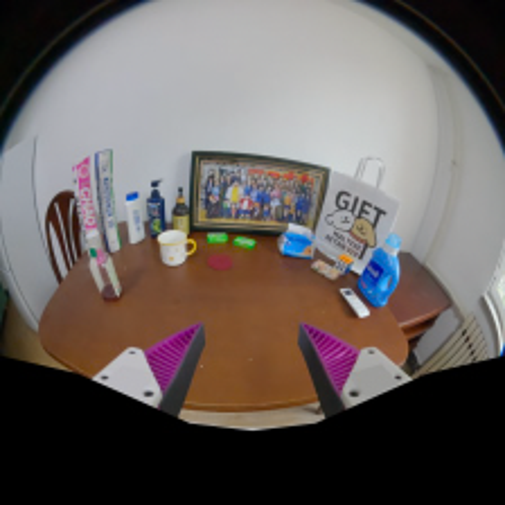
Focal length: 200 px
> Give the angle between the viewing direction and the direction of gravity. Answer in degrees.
58 deg
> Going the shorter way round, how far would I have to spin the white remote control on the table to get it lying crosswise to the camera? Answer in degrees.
77 deg
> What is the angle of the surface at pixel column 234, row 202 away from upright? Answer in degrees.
11 deg
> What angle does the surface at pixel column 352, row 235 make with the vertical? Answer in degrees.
2 deg
